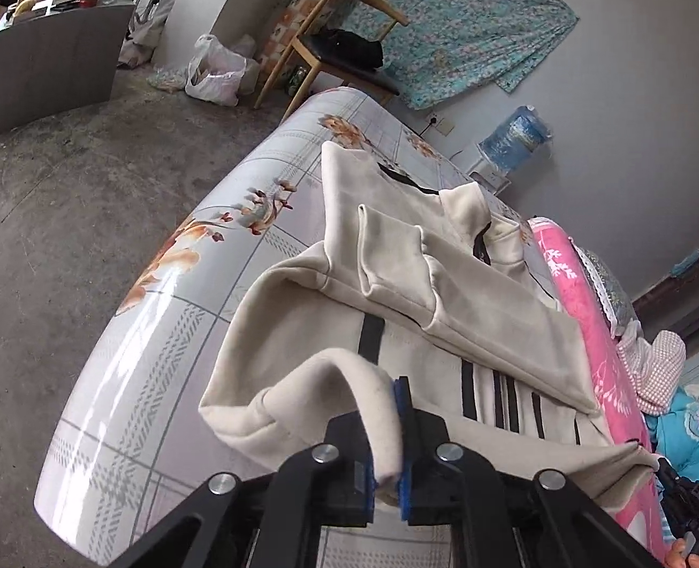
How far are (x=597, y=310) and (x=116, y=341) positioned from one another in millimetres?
853

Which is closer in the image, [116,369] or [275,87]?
[116,369]

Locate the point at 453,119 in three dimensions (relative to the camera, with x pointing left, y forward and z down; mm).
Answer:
(-585, 1703, -983)

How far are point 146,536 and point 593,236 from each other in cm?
271.4

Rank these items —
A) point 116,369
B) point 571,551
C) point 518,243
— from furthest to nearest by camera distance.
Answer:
point 518,243
point 116,369
point 571,551

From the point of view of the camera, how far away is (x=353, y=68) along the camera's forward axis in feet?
3.402

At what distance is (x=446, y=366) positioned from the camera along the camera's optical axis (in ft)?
0.890

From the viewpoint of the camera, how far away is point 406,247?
0.307 m

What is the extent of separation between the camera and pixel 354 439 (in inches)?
3.39

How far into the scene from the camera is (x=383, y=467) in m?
0.077

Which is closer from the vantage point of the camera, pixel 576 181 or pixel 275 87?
pixel 275 87

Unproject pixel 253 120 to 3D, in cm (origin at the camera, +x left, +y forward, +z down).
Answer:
(42.5, 126.8, -71.1)

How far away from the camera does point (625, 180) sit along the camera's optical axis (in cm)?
159.8

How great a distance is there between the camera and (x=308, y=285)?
0.762 feet

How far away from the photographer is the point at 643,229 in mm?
1781

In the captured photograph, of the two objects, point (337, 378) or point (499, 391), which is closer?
point (337, 378)

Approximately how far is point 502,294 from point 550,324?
0.124 meters

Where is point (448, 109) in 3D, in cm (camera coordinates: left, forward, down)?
(-54.7, 166.4, -102.9)

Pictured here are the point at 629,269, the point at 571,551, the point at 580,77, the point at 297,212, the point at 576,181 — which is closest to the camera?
the point at 571,551

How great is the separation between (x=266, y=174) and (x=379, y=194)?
12.0 centimetres

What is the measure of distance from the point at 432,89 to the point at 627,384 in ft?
5.555

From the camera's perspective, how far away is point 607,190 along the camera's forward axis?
1.700 m

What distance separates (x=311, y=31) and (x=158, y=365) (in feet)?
4.774
